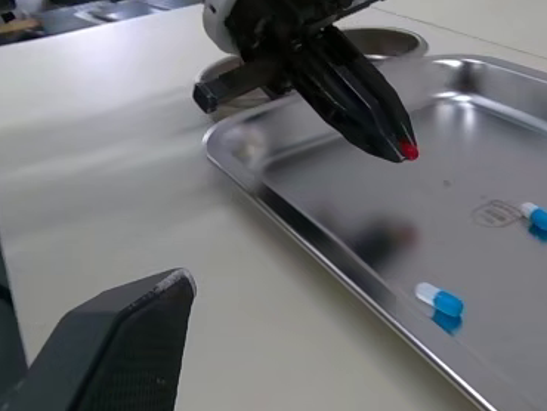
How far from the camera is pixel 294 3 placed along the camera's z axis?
0.902 ft

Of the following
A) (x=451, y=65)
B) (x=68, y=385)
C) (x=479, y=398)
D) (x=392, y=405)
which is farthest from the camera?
(x=451, y=65)

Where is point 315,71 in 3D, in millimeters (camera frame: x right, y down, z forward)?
(21, -64, 285)

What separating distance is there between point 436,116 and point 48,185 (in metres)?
0.24

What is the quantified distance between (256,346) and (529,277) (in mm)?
114

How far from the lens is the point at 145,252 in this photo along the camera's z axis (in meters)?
0.29

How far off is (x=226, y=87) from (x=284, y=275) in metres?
0.10

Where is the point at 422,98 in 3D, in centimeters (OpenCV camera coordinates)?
(9.9, -7.1, 38.2)

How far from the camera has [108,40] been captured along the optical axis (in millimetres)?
629

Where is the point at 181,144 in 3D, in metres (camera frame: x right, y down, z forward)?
(-0.058, -0.039, 0.388)

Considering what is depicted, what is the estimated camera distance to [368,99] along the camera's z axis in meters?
0.28

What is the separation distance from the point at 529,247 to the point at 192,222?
0.17m

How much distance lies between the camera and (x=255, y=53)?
11.67 inches

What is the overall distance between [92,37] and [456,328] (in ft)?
1.82

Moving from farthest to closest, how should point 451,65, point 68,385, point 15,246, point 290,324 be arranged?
1. point 451,65
2. point 15,246
3. point 290,324
4. point 68,385

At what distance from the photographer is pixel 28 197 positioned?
0.36 m

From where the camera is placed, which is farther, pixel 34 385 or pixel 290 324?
pixel 290 324

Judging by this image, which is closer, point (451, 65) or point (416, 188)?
point (416, 188)

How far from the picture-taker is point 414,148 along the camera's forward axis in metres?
0.28

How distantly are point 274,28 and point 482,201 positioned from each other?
0.13 m

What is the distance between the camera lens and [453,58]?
0.39 meters

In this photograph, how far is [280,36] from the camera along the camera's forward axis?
0.28 meters
